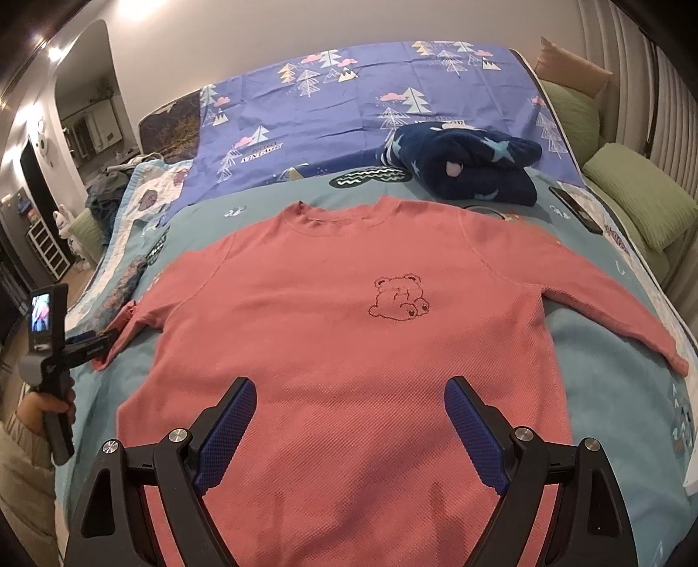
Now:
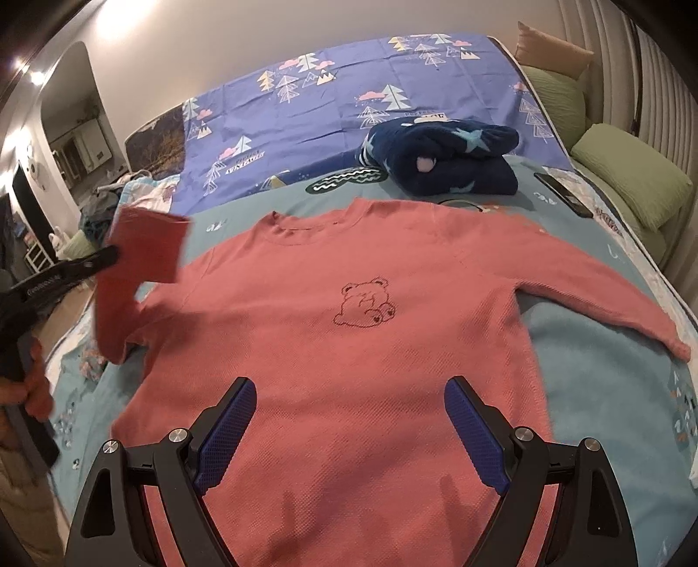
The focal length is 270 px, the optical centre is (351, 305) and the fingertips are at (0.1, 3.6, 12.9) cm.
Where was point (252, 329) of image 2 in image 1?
[280, 316]
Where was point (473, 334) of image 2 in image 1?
[503, 333]
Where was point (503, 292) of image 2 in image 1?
[530, 296]
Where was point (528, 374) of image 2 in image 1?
[550, 373]
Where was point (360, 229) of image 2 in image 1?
[390, 226]
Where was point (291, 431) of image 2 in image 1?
[326, 419]
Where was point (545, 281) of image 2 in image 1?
[566, 289]
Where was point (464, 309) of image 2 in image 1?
[494, 309]
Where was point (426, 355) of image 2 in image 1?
[462, 349]
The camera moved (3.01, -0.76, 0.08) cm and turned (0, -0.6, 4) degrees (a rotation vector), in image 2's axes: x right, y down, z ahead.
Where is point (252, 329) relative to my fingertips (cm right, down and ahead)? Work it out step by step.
In image 1: (280, 316)
Lens distortion: too large to triangulate
Depth by eye ≈ 22.7 cm
Right of the camera ≈ -8.8 cm
Down from the camera ≈ 2.1 cm
Offset = (right, down, depth) − fingertips = (-8.8, 2.1, 22.7) − (0.1, 3.6, 12.9) = (-8.9, -1.5, 9.8) cm
Between the fingers? no
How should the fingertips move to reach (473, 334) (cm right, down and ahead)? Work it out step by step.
In image 1: (503, 333)
Lens distortion: too large to triangulate
Depth by eye ≈ 17.6 cm
Right of the camera ≈ 8.6 cm
Down from the camera ≈ 2.0 cm
Offset = (right, down, depth) − fingertips = (8.6, 2.0, 17.6) − (0.1, 3.6, 12.9) = (8.5, -1.6, 4.7) cm
Between the fingers? no
